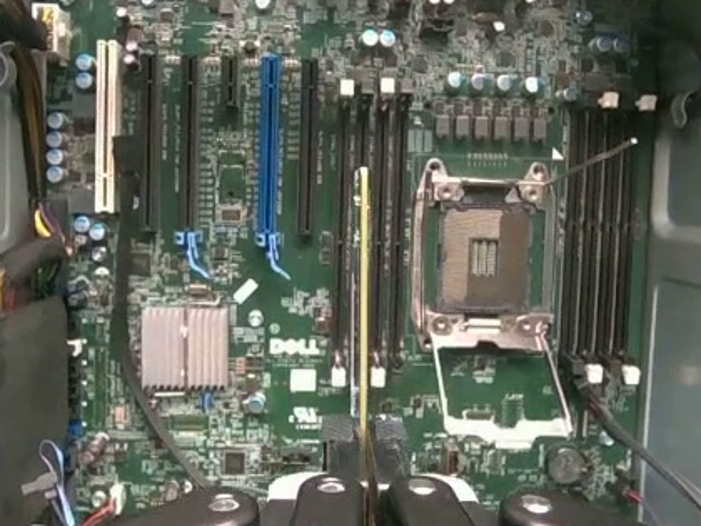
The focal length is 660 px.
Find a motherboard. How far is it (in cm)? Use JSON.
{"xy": [386, 219], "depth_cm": 35.1}
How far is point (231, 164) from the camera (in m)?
0.346
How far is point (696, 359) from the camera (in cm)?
31.7
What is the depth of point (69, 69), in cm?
33.9
